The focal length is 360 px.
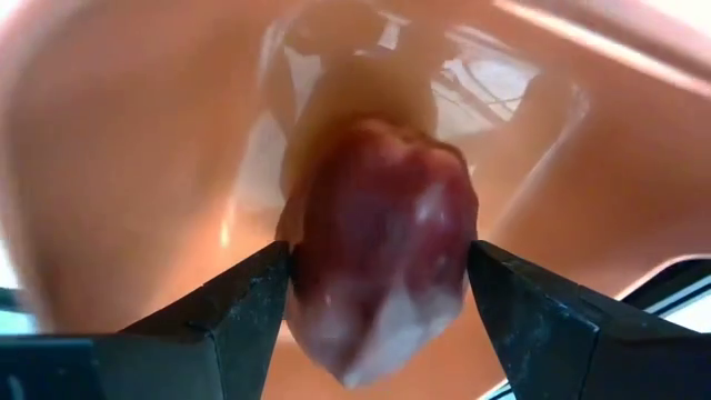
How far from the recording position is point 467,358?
0.546 feet

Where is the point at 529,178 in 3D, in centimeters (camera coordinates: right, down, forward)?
(6.8, -0.9, 14.3)

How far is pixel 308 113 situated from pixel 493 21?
0.207 ft

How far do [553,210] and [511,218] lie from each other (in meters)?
0.016

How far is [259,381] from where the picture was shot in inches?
3.16

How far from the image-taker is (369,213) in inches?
3.86

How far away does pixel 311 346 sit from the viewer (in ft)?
0.351

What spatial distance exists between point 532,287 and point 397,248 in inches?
1.30

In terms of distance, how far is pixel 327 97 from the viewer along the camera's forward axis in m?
0.121

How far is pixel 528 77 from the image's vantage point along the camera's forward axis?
0.387 ft

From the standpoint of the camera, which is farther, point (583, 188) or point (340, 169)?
point (583, 188)

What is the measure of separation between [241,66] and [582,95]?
11.1 centimetres

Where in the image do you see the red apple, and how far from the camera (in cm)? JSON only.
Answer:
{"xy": [383, 261], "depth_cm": 9.7}

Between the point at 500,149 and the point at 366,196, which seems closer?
the point at 366,196

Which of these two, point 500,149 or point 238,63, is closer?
point 238,63

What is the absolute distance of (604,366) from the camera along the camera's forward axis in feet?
0.200

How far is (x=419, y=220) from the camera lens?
9.7 cm

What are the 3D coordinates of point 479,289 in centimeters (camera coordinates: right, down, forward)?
(3.5, 2.5, 10.4)
